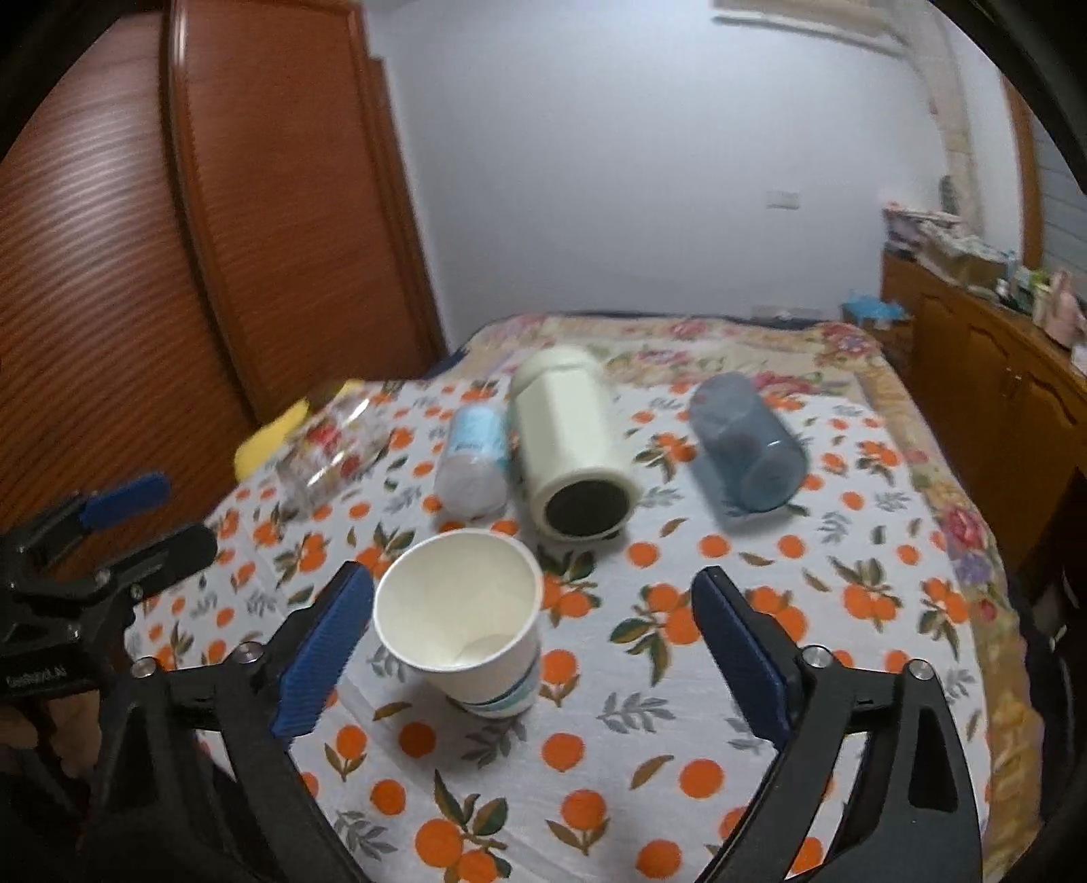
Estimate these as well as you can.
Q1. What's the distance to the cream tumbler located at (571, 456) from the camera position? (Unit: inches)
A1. 9.7 in

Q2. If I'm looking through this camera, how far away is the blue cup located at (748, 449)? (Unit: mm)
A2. 252 mm

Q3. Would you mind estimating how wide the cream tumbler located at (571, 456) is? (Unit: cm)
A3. 7.1 cm

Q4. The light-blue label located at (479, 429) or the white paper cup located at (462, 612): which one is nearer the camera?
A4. The white paper cup

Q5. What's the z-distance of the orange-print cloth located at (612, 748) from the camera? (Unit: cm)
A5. 16.4 cm

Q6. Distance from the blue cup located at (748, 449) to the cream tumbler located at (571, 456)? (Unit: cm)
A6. 12.1 cm

